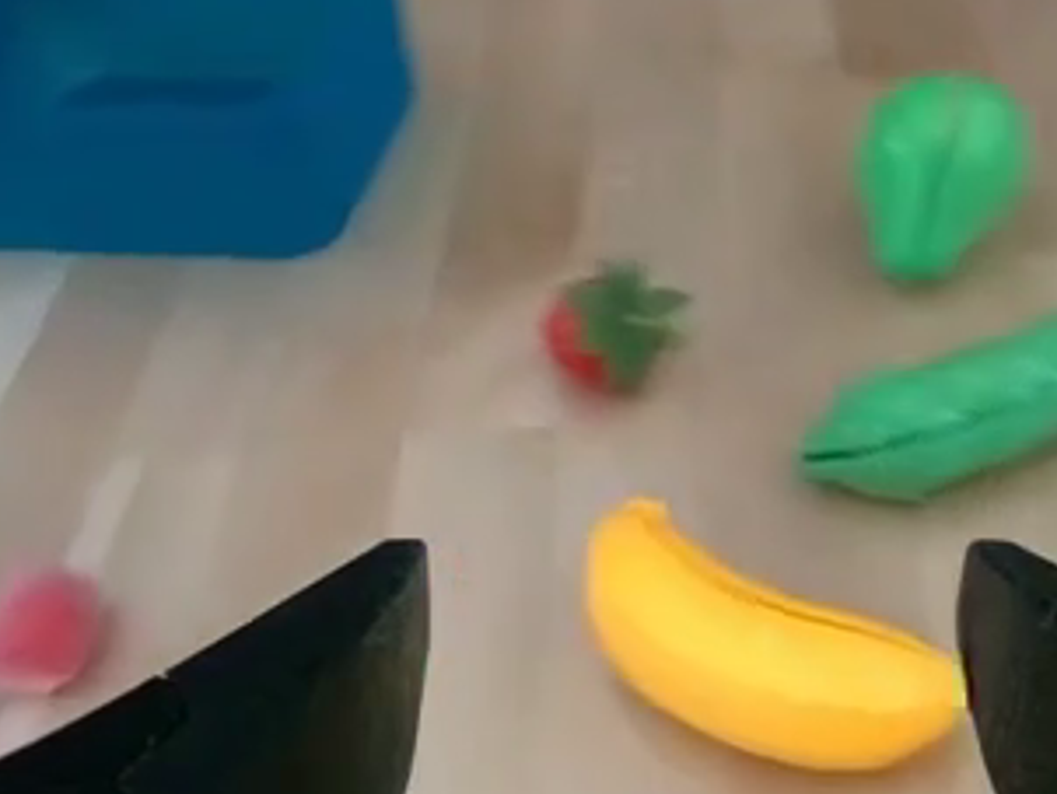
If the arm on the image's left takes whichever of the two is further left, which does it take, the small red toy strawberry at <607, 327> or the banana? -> the small red toy strawberry
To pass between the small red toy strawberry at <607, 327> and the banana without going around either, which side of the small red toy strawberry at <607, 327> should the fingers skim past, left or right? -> right
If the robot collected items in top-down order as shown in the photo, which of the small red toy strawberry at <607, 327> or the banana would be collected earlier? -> the small red toy strawberry
